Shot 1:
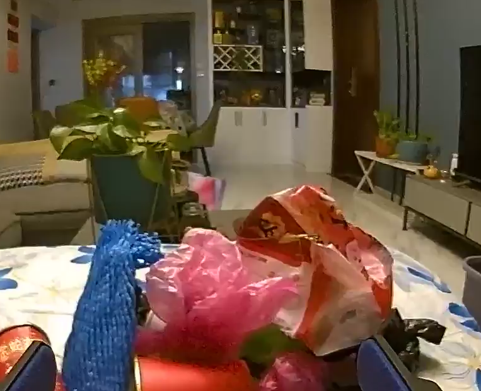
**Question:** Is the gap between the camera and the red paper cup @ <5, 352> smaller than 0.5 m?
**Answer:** Yes.

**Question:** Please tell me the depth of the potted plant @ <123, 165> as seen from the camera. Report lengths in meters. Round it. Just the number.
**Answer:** 0.7

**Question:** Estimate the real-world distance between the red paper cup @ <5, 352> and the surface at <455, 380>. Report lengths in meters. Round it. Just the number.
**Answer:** 0.4

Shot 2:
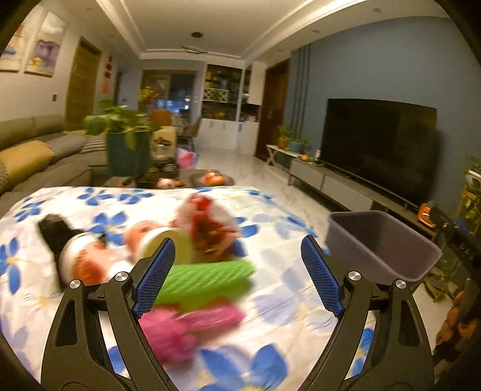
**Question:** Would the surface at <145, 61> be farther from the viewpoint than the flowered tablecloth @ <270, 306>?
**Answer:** Yes.

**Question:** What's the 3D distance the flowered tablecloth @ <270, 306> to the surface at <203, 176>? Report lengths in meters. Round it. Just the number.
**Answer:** 0.8

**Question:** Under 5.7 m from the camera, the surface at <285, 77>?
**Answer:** Yes.

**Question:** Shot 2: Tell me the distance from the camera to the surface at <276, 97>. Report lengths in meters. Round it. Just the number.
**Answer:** 3.6

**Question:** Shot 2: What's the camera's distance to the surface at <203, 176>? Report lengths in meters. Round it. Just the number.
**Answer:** 0.9

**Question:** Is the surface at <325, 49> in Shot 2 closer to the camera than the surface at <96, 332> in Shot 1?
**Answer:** No.

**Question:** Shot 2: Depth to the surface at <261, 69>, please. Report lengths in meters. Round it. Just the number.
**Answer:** 3.8

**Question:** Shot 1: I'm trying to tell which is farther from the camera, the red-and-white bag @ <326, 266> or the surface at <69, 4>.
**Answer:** surface at <69, 4>

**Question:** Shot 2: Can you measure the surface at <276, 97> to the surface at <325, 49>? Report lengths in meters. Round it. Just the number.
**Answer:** 1.7

